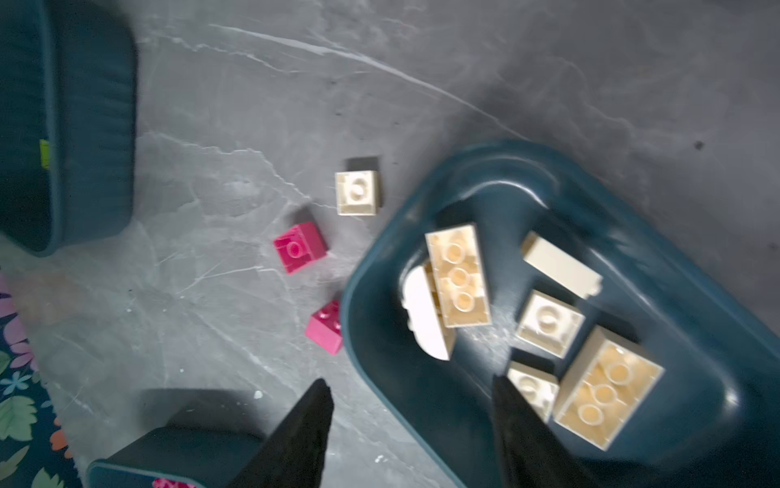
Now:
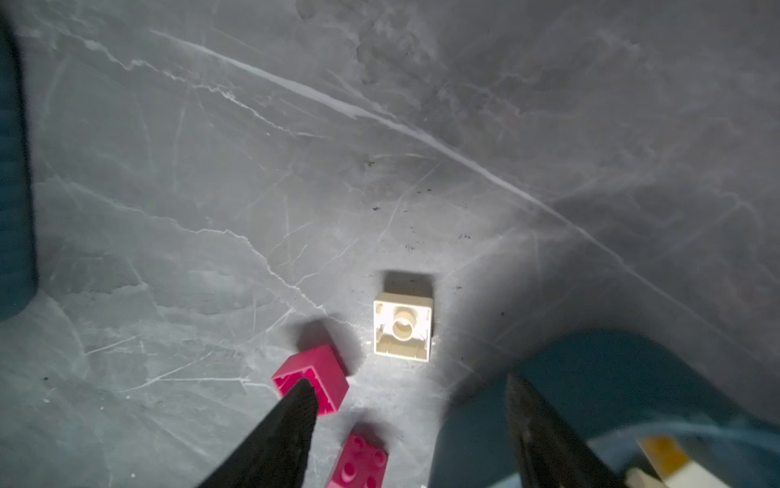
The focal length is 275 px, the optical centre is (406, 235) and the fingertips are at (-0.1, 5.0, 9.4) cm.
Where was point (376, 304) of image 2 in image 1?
[338, 176]
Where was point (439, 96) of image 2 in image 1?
[370, 30]
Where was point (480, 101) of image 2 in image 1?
[395, 28]
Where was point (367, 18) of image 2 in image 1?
out of view
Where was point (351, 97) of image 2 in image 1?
[320, 41]
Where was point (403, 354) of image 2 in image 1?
[357, 212]
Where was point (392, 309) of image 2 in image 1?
[349, 180]
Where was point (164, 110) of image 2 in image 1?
[214, 72]
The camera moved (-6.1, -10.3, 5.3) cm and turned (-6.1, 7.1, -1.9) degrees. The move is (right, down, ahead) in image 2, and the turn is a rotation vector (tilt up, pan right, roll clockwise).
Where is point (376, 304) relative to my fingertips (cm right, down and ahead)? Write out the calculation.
Match in image 1: (338, 176)
Lens distortion: small
With the camera's turn undone = (338, 176) rotated by (6.1, -7.1, 1.9) degrees = (300, 138)
Parallax in y = 138 - 304 = -166 px
Pixels from centre = 138 - 235 = -97 px
Depth = (focal length * move down - pixels from centre * move ahead) / parallax = (275 * (-10.3) - (-97) * 5.3) / (-166) = (-2832.5 - (-514.1)) / (-166) = -2318.4 / (-166) = 14.0 cm
Right of the camera: about -1.6 cm
Down from the camera: about 3.3 cm
From the fingertips = (right, down, depth) - fingertips = (-1.6, 3.3, 14.0) - (-0.1, 5.0, 9.4) = (-1.5, -1.7, 4.6) cm
Between the fingers? no
